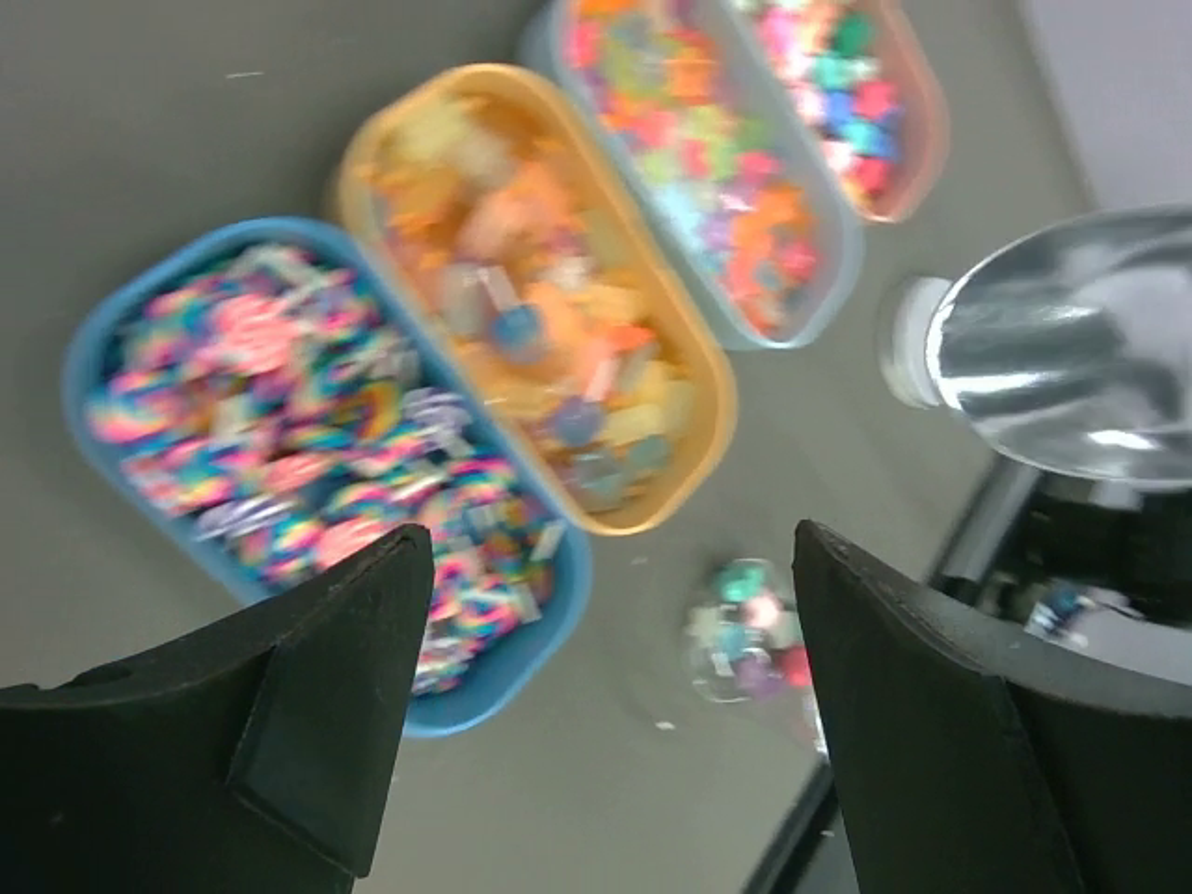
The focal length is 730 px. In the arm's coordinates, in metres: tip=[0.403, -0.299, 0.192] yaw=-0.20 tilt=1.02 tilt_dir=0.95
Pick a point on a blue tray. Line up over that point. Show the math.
Blue tray: at (498, 675)
Going straight down, the gripper lands at: (399, 507)
Gap right in the picture: about 0.038 m
Gap up in the picture: about -0.068 m
Picture right, in the arm's axes = (cos(yaw), sin(yaw)) = (cos(-0.20), sin(-0.20)) = (0.980, -0.199)
Picture up, in the arm's axes = (-sin(yaw), cos(yaw)) = (0.199, 0.980)
Move = gap right * picture right + gap up * picture up = 0.038 * (0.980, -0.199) + (-0.068) * (0.199, 0.980) = (0.024, -0.074) m
Goal = tip + move = (0.403, -0.299) + (0.024, -0.074) = (0.427, -0.373) m
Distance to move = sqrt(0.024^2 + (-0.074)^2) = 0.078 m
Lined up already (within 0.02 m)? 0.078 >= 0.02, so no
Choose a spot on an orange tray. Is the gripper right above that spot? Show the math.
Orange tray: at (541, 110)
Going straight down, the gripper lands at: (399, 507)
Gap right in the picture: about 0.049 m
Gap up in the picture: about 0.156 m
Picture right, in the arm's axes = (cos(yaw), sin(yaw)) = (cos(-0.20), sin(-0.20)) = (0.980, -0.199)
Picture up, in the arm's axes = (-sin(yaw), cos(yaw)) = (0.199, 0.980)
Move = gap right * picture right + gap up * picture up = 0.049 * (0.980, -0.199) + 0.156 * (0.199, 0.980) = (0.079, 0.143) m
Goal = tip + move = (0.403, -0.299) + (0.079, 0.143) = (0.482, -0.156) m
Distance to move = sqrt(0.079^2 + 0.143^2) = 0.163 m
Lined up (within 0.02 m)? 0.163 >= 0.02, so no
